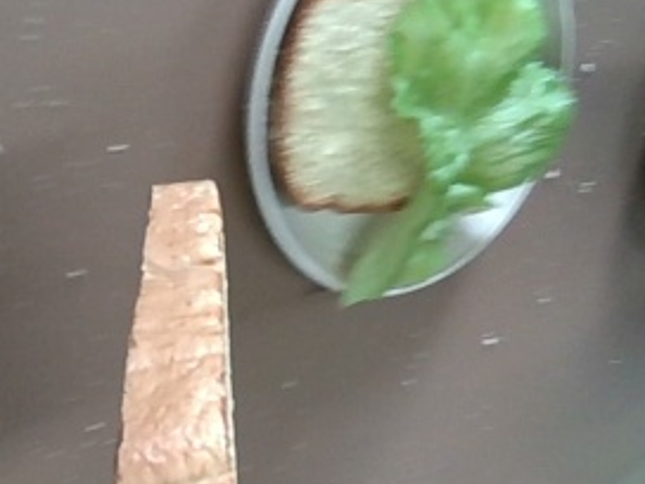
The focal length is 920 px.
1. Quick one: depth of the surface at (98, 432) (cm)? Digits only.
41.6
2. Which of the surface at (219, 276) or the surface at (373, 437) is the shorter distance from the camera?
surface at (219, 276)
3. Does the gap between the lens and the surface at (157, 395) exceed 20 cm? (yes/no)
No
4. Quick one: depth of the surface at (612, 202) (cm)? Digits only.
61.8
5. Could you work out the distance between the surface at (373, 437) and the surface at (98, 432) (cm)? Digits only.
18.5
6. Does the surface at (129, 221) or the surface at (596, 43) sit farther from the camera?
surface at (596, 43)
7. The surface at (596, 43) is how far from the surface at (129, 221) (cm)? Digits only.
30.8
